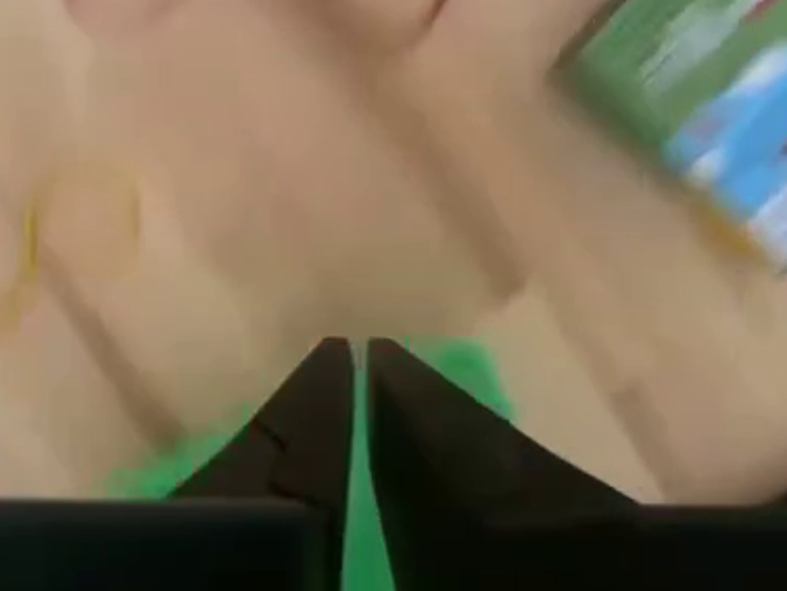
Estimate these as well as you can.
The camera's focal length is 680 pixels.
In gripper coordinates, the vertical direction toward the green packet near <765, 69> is up.
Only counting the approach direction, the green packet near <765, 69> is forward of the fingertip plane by 11 cm.
